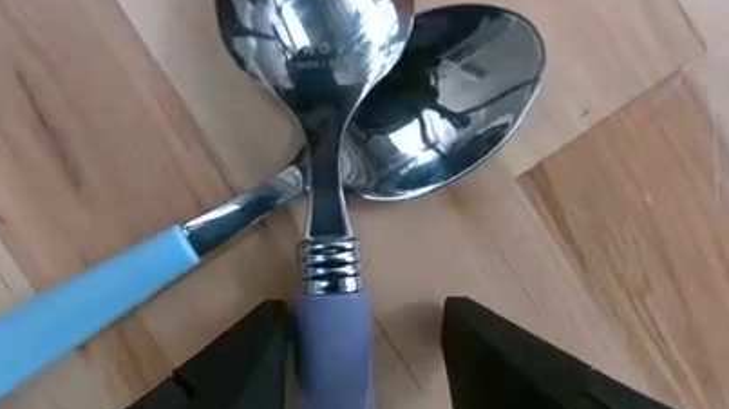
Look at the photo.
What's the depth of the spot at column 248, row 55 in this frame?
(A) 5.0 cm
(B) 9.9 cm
B

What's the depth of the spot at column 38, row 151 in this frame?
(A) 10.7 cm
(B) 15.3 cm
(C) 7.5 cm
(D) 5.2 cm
A

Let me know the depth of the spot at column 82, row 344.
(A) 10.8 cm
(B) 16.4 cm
A

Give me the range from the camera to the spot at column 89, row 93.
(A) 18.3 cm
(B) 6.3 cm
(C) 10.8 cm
C

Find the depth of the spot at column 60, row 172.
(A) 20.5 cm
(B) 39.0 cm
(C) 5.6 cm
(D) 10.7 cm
D

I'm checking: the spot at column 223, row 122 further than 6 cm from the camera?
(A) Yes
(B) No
A

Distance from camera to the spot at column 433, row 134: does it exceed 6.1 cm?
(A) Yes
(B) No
A

